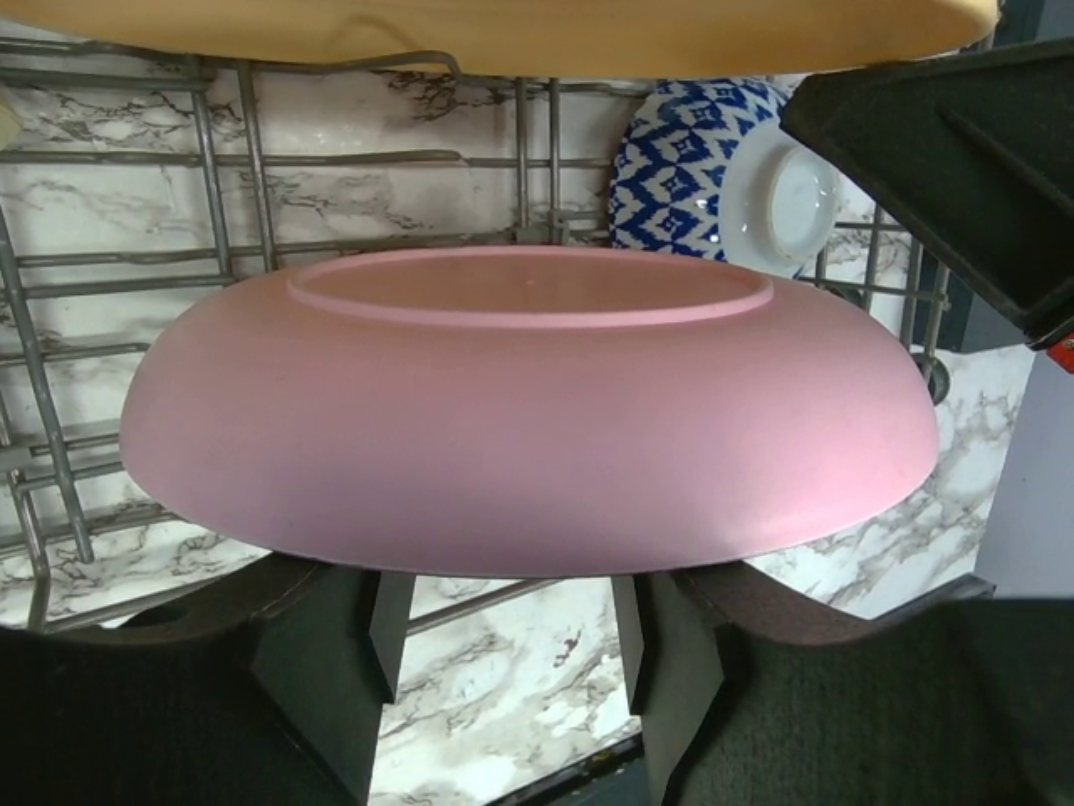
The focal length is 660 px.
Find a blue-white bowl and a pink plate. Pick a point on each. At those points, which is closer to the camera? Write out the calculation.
Blue-white bowl: at (710, 183), depth: about 26.0 cm
Pink plate: at (487, 410), depth: about 9.4 cm
Comparison: 9.4 < 26.0
Closer to the camera: pink plate
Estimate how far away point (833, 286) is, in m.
0.344
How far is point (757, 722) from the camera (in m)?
0.057
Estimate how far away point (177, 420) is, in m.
0.104
